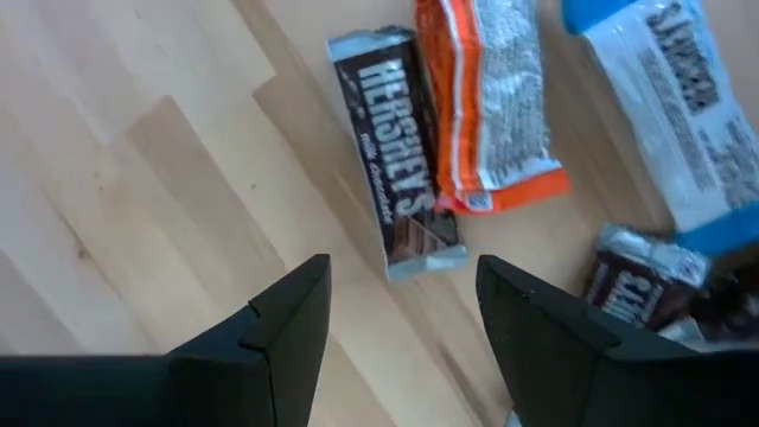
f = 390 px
The remaining forward travel before the fingers are even with the dark brown candy bar at (x=375, y=55) is 3.7cm.
The gripper is lined up with the dark brown candy bar at (x=375, y=55) once it moves 1.1cm to the left and 5.9cm up.
